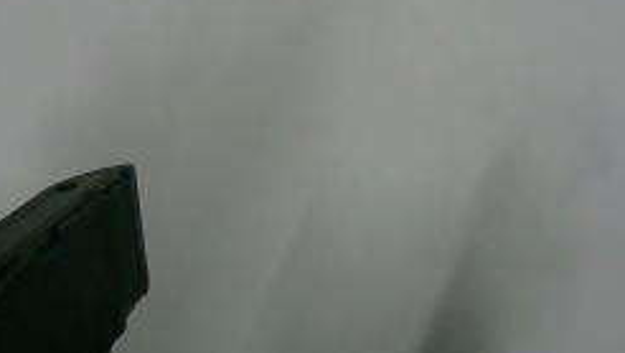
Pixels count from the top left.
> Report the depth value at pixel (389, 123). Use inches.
6.0 inches
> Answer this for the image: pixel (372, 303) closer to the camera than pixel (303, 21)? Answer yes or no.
Yes
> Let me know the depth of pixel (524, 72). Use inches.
6.2 inches
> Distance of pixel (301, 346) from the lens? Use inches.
5.3 inches
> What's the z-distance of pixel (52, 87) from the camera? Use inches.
6.0 inches
